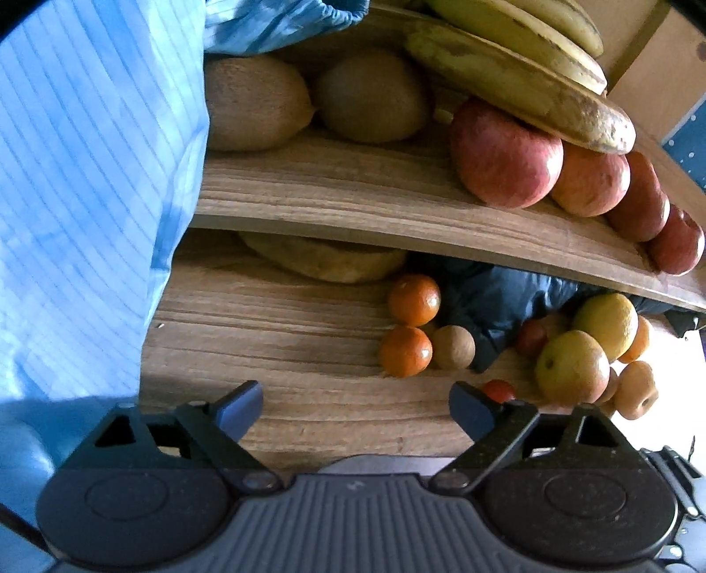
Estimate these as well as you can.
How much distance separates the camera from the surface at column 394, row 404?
180 mm
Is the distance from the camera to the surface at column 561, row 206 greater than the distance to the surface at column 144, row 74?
yes
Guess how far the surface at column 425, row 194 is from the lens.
156 mm
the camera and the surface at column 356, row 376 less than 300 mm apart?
yes
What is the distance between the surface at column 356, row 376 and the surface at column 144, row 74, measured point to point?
172 mm
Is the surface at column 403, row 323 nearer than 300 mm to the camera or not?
yes
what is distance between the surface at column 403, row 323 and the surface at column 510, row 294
67 mm
